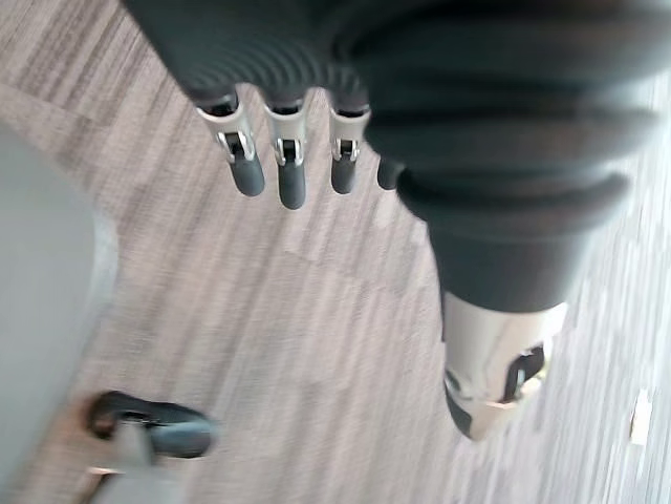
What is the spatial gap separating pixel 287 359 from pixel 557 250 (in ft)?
2.077

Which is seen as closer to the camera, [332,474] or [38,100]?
[38,100]

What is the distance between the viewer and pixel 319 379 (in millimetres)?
678

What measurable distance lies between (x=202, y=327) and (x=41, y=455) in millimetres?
257

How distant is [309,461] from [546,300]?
0.742 m

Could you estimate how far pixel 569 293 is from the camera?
6.9 cm

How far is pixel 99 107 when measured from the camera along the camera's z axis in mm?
487

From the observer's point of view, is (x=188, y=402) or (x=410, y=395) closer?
(x=188, y=402)

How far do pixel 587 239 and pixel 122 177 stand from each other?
599 millimetres

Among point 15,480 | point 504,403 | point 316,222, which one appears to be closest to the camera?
point 504,403

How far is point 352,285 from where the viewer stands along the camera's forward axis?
0.716m

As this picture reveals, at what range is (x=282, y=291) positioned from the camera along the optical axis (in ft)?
2.074

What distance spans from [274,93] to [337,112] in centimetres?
3.6

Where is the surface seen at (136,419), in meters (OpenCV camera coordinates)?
(-0.320, 0.246, 0.491)

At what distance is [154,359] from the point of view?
51.2 centimetres

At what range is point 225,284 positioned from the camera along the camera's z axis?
57.3 cm

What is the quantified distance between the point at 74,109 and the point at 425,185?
2.027ft

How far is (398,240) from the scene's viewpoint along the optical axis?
77.6 centimetres

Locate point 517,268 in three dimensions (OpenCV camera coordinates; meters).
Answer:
(0.034, 0.002, 0.063)

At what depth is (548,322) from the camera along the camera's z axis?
0.231ft

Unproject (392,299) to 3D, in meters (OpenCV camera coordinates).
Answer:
(0.118, 0.097, 0.769)

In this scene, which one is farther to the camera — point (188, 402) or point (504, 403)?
point (188, 402)

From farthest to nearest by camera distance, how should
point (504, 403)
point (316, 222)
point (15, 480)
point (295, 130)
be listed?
point (316, 222) → point (15, 480) → point (295, 130) → point (504, 403)
